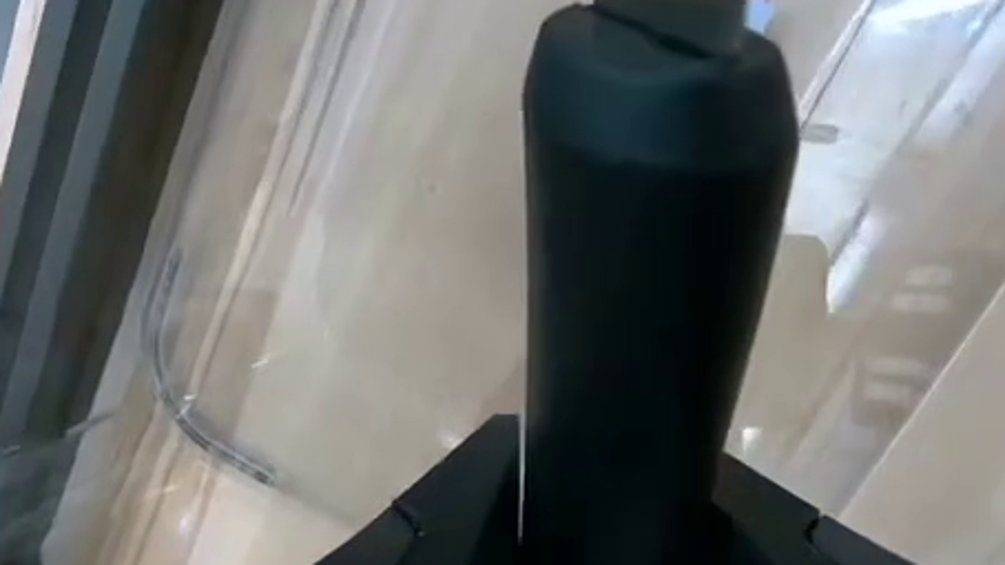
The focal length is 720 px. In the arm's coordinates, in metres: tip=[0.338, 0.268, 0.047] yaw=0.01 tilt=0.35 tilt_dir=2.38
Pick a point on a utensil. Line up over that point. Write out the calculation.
Utensil: at (649, 333)
Going straight down, the gripper lands at: (587, 463)
Gap right in the image ≈ 0.013 m
Gap up in the image ≈ 0.025 m
Image right, in the arm's axes = (cos(yaw), sin(yaw)) = (cos(0.01), sin(0.01)) = (1.000, 0.010)
Image up, in the arm's axes = (-sin(yaw), cos(yaw)) = (-0.010, 1.000)
Move = gap right × image right + gap up × image up = 0.013 × (1.000, 0.010) + 0.025 × (-0.010, 1.000) = (0.013, 0.025) m
Target = tip + move = (0.338, 0.268) + (0.013, 0.025) = (0.351, 0.293) m
Length of the move = √(0.013² + 0.025²) = 0.028 m
Lined up before the move (within 0.02 m)? 0.028 ≥ 0.02, so no
